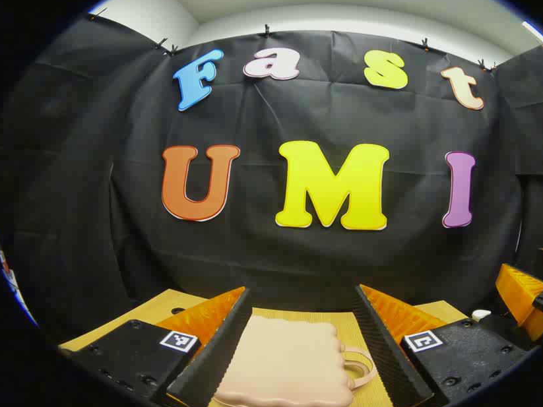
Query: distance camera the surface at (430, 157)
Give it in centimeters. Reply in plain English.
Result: That's 53.1 centimeters.
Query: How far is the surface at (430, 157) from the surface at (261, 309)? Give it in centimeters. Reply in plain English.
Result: Close to 80.8 centimeters.
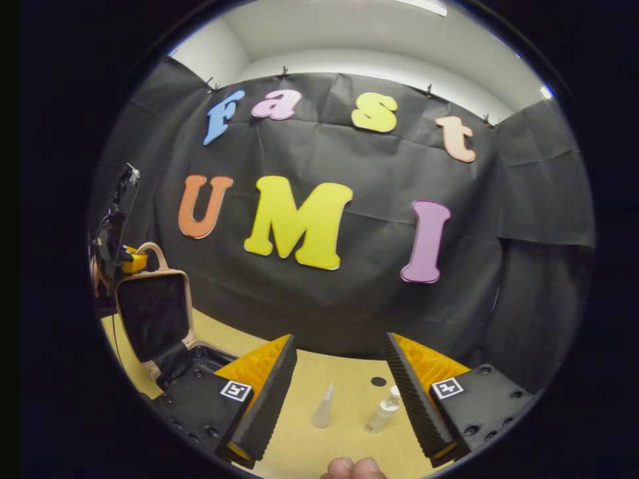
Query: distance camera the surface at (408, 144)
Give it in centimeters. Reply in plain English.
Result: That's 69.8 centimeters.
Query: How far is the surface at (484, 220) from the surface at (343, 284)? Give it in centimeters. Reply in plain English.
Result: Close to 62.9 centimeters.
